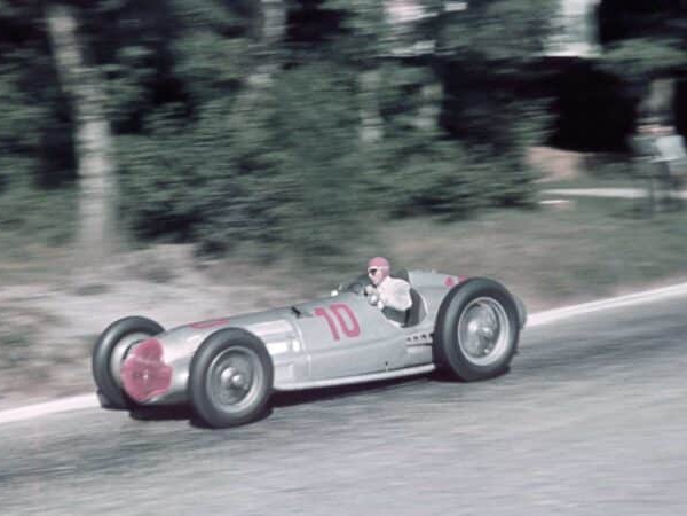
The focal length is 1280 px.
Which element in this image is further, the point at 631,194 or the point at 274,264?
the point at 631,194

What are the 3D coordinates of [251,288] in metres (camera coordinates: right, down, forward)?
(-1.01, 0.33, 14.09)

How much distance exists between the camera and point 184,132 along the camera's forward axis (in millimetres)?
16031

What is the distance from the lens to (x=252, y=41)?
16.8 metres

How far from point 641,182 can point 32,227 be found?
1210 centimetres

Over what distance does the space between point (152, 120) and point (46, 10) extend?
191 centimetres

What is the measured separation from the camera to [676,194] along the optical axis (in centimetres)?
2158

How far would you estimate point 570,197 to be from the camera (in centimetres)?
2295

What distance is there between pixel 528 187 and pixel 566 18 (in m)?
2.66

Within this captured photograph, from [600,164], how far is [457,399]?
19.5 m

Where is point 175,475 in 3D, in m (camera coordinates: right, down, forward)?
(-1.05, 1.36, 8.00)

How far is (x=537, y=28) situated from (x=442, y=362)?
986cm

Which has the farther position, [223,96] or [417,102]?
[417,102]

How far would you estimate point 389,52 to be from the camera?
1840 cm

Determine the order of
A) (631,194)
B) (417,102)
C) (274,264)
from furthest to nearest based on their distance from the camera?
(631,194)
(417,102)
(274,264)

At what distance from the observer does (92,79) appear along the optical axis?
15809mm

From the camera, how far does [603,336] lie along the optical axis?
12.5 metres

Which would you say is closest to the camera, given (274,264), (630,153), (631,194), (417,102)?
(274,264)

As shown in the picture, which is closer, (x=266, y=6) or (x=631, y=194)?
(x=266, y=6)

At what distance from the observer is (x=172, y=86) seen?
667 inches

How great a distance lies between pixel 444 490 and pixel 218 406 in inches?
87.9

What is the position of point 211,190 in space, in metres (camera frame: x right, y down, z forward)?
(-1.59, -0.81, 15.44)

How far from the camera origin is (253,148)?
15351 mm
